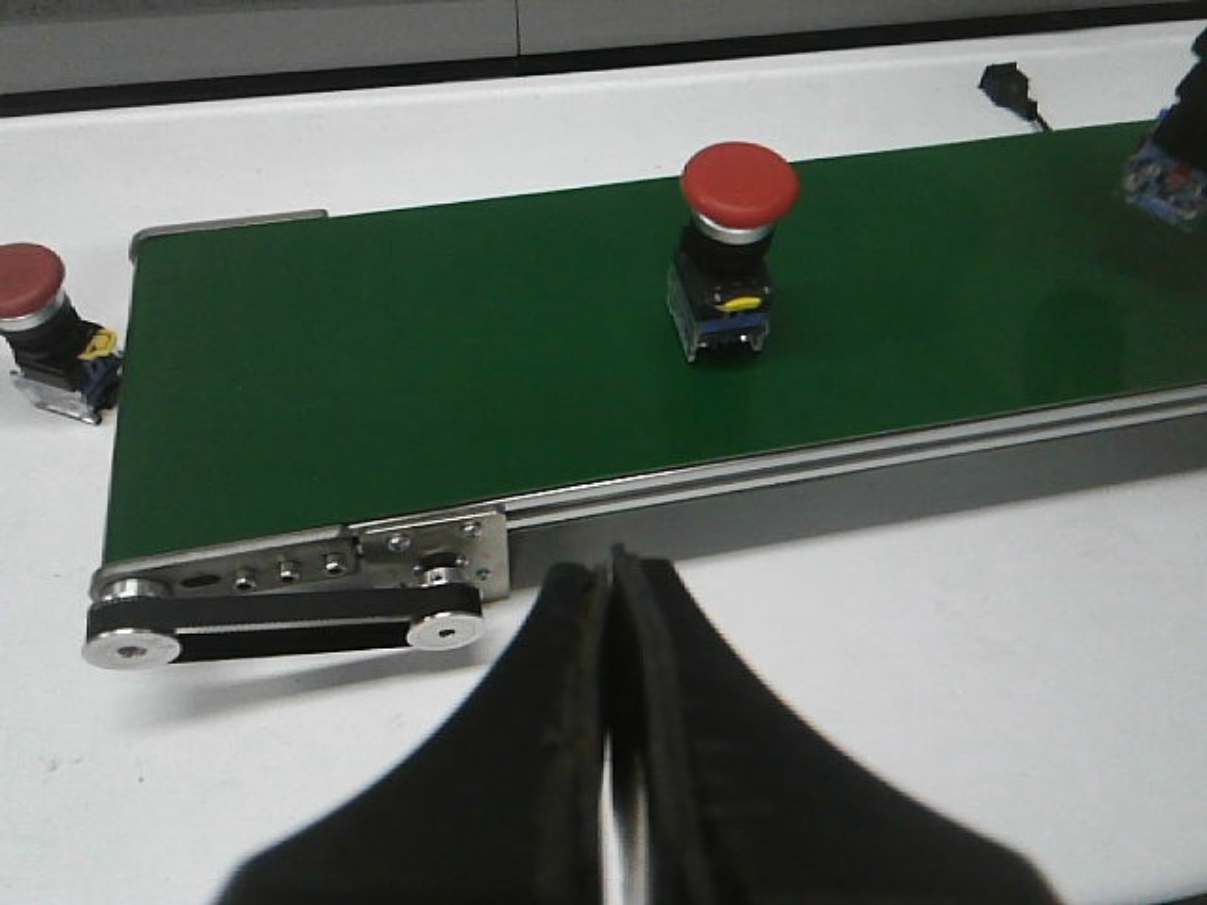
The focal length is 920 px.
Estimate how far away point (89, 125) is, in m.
0.526
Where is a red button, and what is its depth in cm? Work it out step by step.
Location: (740, 183)
Edges: (681, 184), (798, 184)
Size in pixels = 798 - 681 = 117 px
True size ≈ 3.7 cm
Depth = focal length × true size / size in pixels = 920 × 3.7 / 117 = 29.1 cm
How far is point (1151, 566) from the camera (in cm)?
38.0
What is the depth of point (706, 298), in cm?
31.7
